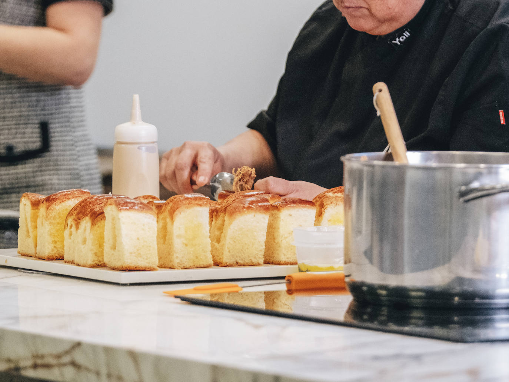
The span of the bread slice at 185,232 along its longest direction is 0.10 meters.
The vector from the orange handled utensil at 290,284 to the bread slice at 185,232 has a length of 0.20 meters.
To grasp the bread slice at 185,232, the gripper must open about 0.07 meters.
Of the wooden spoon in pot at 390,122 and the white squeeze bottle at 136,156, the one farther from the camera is the white squeeze bottle.
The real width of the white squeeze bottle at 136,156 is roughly 0.07 meters.
